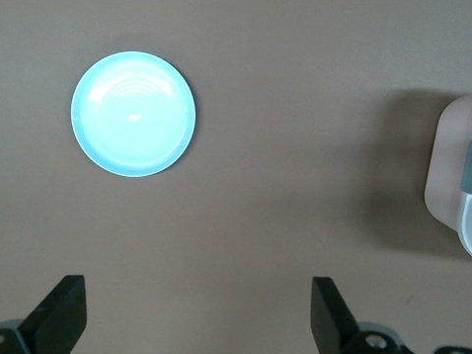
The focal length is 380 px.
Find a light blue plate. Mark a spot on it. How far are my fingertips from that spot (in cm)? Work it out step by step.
Where the fingertips would meet: at (198, 298), depth: about 16.4 cm
Light blue plate: at (132, 112), depth: about 58.0 cm
Forward = object depth - fingertip depth = 58.0 - 16.4 = 41.6 cm
Right of the fingertips: about -12.5 cm
Down from the fingertips: about -12.5 cm
Straight-line distance = sqrt(forward^2 + right^2 + down^2) = sqrt(41.6^2 + (-12.5)^2 + (-12.5)^2) = 45.2 cm
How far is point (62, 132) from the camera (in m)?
0.590
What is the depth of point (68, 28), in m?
0.571
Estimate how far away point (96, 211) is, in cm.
60.4
